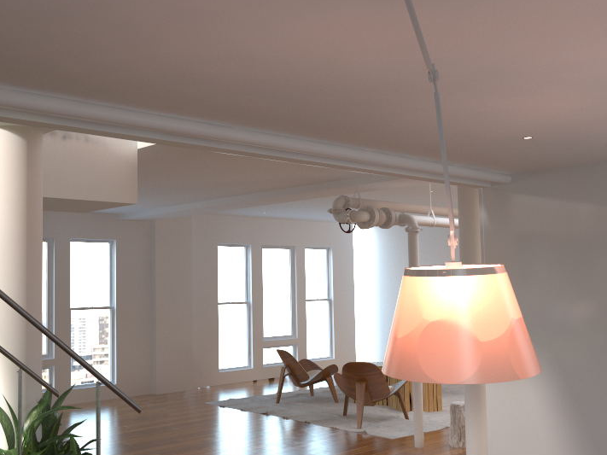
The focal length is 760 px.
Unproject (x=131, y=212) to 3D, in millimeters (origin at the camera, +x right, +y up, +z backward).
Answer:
(-2483, 210, -10899)

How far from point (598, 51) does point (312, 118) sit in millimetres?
1296

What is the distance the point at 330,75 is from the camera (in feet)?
8.99

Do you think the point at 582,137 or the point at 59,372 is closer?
the point at 582,137

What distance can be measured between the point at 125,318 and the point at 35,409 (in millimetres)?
6994

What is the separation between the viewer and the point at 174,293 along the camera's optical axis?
1172 centimetres

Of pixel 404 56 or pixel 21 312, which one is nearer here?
pixel 404 56

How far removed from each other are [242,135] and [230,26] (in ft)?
4.53

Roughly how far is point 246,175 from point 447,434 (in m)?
3.47

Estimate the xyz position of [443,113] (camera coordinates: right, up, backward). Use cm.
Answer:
(62, 51, -340)

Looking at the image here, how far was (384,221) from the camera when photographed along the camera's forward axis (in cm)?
747

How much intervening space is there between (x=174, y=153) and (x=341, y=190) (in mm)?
2547

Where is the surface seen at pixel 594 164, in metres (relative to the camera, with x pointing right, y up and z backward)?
(1.86, 0.40, -4.90)

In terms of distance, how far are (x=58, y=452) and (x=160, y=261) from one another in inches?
282

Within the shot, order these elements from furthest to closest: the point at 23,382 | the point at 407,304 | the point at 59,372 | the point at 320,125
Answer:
1. the point at 59,372
2. the point at 23,382
3. the point at 320,125
4. the point at 407,304

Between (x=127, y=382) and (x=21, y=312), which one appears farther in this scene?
(x=127, y=382)

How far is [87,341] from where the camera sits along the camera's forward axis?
427 inches

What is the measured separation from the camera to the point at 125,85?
281 centimetres

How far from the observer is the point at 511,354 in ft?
5.29

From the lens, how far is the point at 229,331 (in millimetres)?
12702

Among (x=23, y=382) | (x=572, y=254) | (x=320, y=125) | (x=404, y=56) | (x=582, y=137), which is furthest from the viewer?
(x=572, y=254)

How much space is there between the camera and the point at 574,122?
3.65 meters

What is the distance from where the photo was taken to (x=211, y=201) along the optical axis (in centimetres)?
960
